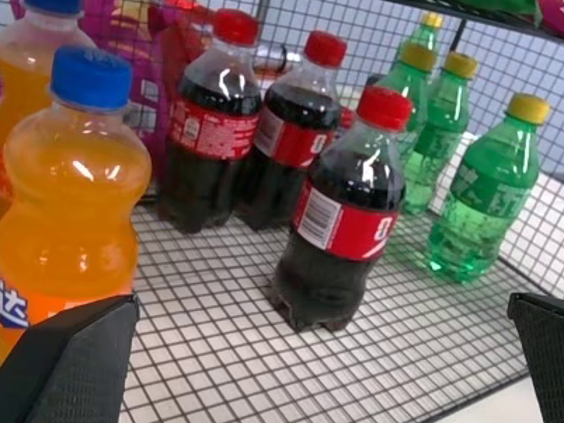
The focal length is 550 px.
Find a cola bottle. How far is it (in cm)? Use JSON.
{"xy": [351, 198], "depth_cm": 30.7}
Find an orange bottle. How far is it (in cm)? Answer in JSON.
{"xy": [76, 164], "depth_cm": 20.5}
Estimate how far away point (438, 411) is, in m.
0.330
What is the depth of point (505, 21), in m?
0.266
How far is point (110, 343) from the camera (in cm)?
8.7
